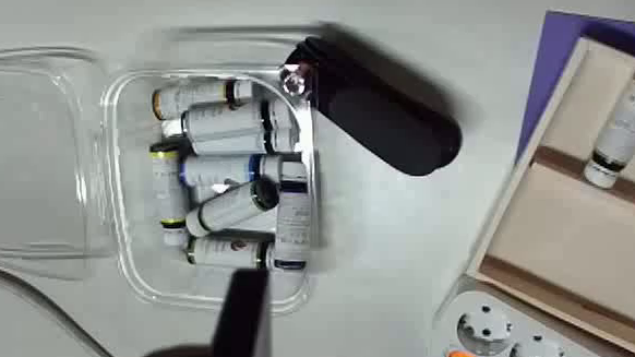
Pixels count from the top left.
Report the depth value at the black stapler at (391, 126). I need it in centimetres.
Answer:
53.2 cm
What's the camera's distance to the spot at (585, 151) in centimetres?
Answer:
54.0 cm
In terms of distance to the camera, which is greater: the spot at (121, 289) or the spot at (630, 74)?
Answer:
the spot at (121, 289)
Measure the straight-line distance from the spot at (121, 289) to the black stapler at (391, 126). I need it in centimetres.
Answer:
28.5 cm
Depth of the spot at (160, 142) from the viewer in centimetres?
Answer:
61.6 cm
